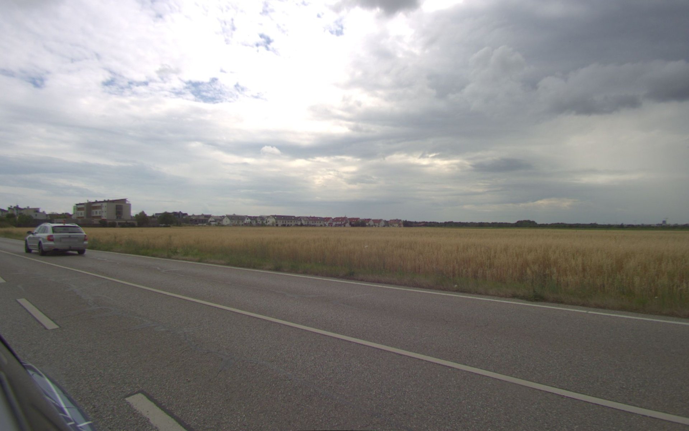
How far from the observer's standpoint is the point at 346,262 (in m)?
9.89

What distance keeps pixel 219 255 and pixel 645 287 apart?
1396cm

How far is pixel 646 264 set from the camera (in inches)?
291

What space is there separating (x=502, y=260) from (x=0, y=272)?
14641mm

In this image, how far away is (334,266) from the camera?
11644mm

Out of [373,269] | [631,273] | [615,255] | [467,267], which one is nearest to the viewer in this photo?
[631,273]

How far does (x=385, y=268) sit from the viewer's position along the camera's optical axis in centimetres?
1024

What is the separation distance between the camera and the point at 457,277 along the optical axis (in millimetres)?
9091

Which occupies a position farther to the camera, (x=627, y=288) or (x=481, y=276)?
(x=481, y=276)

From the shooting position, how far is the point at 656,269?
7.14m

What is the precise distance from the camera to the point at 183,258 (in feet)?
51.8

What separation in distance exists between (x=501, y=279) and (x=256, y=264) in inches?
307

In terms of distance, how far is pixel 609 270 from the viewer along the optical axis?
7663 mm

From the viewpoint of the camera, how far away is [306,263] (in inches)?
492

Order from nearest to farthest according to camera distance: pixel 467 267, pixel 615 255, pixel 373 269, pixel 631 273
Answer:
pixel 631 273, pixel 615 255, pixel 467 267, pixel 373 269

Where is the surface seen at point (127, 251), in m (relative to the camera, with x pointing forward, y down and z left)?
(19.36, 1.95, 11.46)

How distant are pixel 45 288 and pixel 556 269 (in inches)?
465

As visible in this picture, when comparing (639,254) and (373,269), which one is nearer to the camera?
(639,254)

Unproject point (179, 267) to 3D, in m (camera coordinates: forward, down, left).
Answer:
(12.62, 1.83, 5.62)

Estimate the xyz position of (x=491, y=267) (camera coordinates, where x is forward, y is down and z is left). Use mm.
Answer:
(9357, 1350, -3968)

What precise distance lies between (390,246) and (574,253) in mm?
5066

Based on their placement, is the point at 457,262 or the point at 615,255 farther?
the point at 457,262

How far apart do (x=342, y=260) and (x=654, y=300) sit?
7.53 metres
